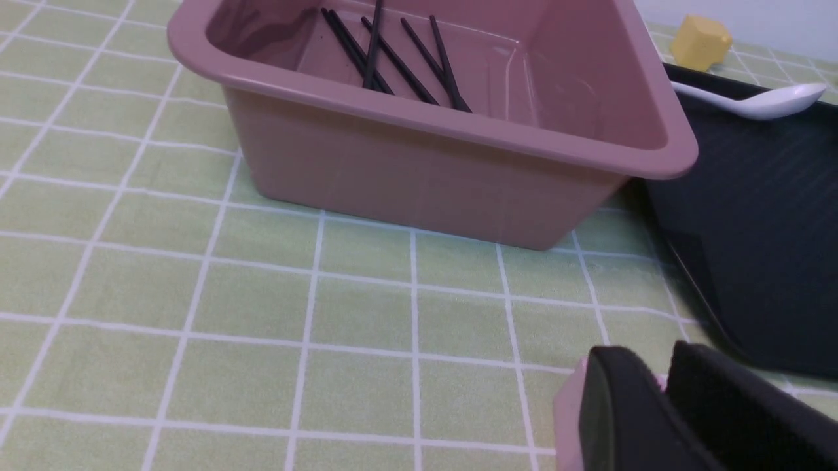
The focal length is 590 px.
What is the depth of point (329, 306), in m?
0.28
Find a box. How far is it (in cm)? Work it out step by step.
Pixel: (425, 169)
Edge pixels: (234, 125), (689, 125)
Apparent size = 689 − 234 = 455 px
Real size ≈ 21.4 cm
Distance from the camera = focal length × real size ÷ apparent size = 590 × 21.4 ÷ 455 = 27.7 cm
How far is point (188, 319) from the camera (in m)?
0.26
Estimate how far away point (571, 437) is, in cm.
25.2
